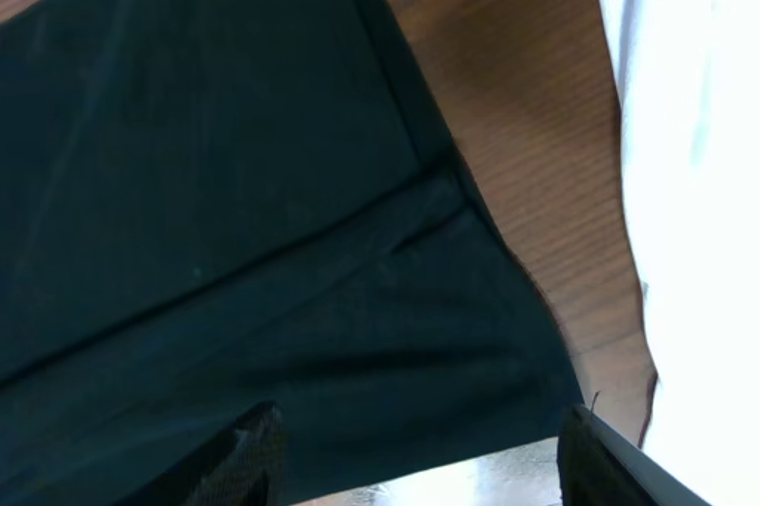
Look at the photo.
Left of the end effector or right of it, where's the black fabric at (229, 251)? Left, judging by the image.
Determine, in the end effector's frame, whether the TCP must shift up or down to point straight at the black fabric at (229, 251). The gripper should go down.
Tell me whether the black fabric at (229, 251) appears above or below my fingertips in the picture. In the picture, the black fabric at (229, 251) is above the fingertips.
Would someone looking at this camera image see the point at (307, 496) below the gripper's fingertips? Yes.
